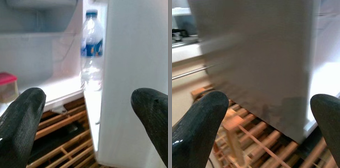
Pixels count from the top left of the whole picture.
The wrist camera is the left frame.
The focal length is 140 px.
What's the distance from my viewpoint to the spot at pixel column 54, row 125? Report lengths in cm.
39.1cm.
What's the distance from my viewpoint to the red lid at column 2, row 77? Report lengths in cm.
37.9cm.
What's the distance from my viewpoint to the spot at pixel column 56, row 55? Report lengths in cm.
57.6cm.
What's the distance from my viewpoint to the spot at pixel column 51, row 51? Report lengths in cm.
55.9cm.
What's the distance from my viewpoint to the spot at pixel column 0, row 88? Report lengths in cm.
37.0cm.
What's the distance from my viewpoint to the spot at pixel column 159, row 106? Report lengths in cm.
7.4cm.
